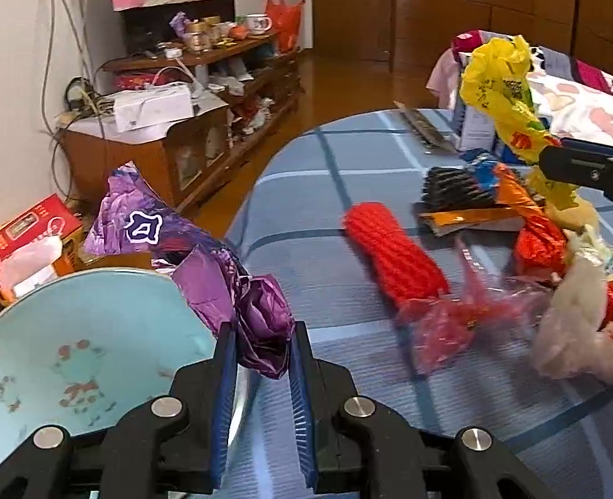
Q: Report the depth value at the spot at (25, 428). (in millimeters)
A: approximately 247 millimeters
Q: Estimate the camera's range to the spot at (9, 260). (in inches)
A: approximately 32.1 inches
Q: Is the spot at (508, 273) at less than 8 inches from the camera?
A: no
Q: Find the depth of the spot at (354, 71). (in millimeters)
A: approximately 3343 millimeters
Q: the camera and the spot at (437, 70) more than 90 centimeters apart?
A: yes
